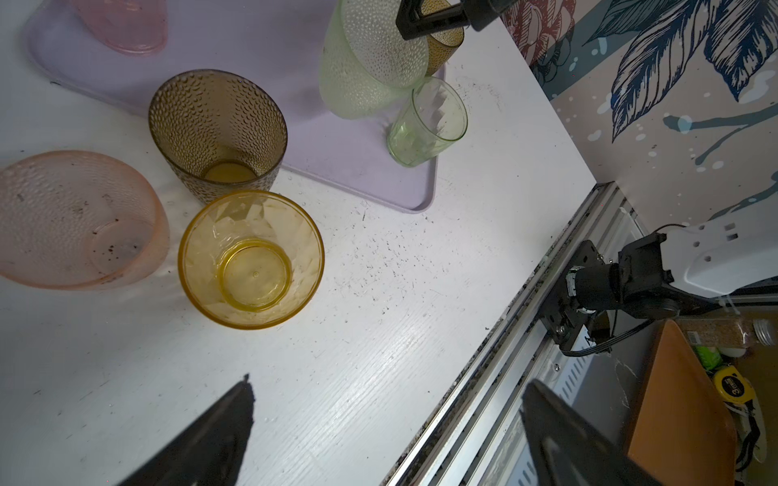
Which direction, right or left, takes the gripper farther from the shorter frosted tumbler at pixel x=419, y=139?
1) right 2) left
2) left
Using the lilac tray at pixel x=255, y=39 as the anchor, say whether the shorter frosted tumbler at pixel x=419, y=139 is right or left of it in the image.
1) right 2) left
1) right
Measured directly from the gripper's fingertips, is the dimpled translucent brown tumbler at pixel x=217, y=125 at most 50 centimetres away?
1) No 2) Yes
2) Yes
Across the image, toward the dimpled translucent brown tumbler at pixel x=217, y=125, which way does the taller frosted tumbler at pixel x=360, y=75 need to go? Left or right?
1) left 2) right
1) left
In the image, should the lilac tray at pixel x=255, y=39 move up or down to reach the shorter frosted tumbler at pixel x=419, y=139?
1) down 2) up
1) down
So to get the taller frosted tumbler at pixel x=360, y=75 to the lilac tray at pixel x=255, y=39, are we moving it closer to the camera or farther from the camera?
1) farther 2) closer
1) farther
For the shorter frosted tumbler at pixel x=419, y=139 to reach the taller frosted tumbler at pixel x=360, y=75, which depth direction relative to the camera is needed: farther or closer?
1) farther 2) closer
2) closer
